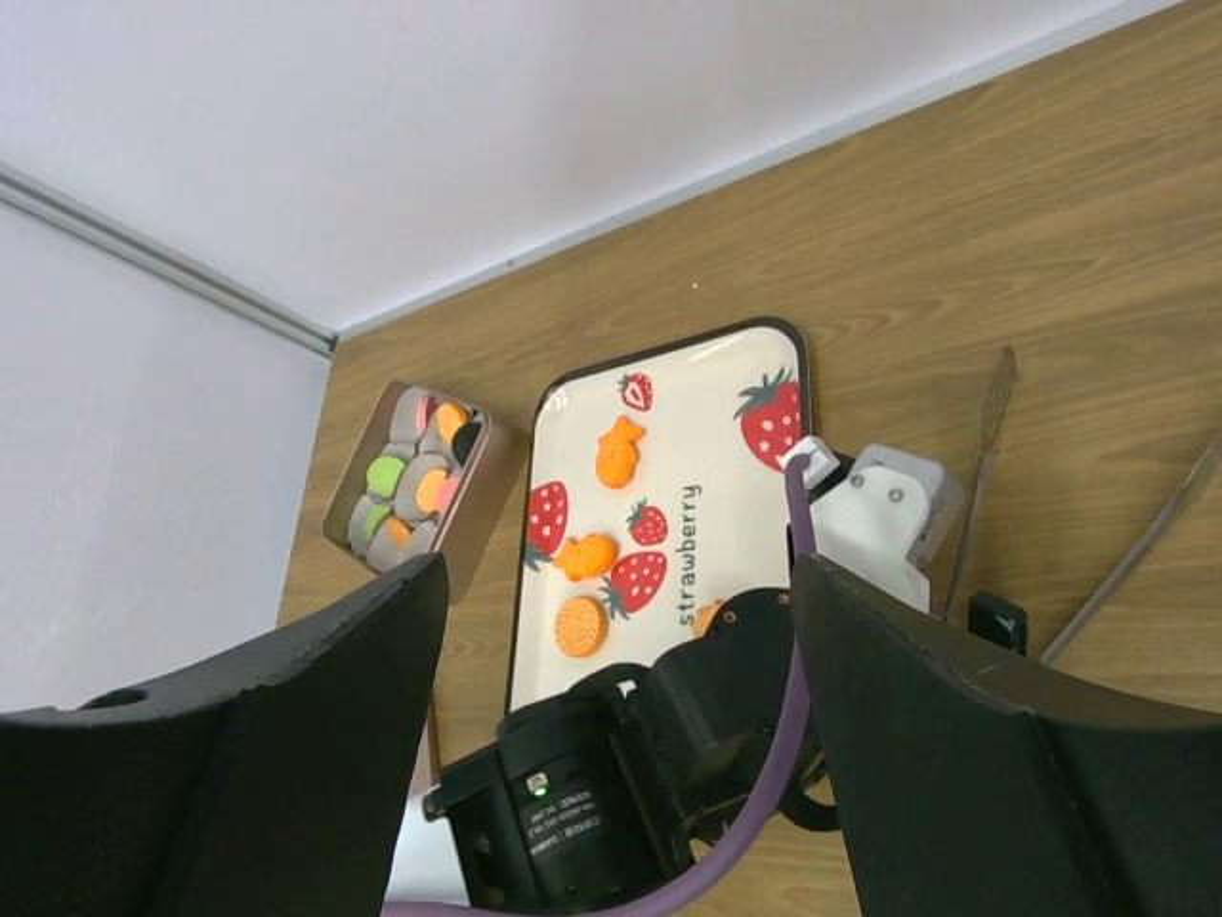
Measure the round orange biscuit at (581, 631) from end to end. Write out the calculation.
True span ≈ 4.6 cm
Endpoints: (581, 597), (581, 656)
Span in the image = 656 - 597 = 59 px
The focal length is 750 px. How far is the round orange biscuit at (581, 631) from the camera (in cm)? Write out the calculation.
Distance = focal length * true span / span in the image = 750 * 4.6 / 59 = 58.5 cm
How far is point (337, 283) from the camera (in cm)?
90.0
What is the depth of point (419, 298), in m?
0.908
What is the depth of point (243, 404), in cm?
93.9
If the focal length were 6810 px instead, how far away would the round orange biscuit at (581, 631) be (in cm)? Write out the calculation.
Distance = focal length * true span / span in the image = 6810 * 4.6 / 59 = 530.9 cm
